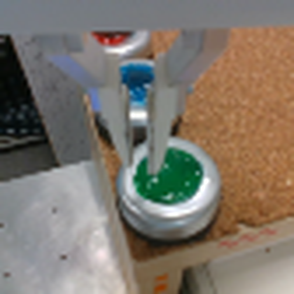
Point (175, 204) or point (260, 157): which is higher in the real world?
point (175, 204)
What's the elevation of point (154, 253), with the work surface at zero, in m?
0.000 m
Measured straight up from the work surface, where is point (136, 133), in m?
0.023 m
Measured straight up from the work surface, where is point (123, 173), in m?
0.034 m
